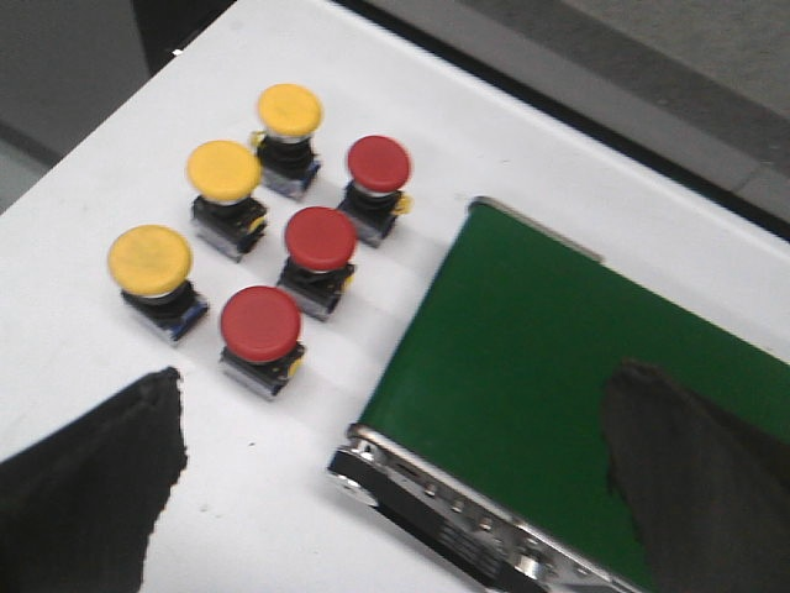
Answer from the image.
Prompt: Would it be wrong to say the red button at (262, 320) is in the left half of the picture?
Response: No.

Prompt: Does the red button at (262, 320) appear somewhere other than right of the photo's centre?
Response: Yes.

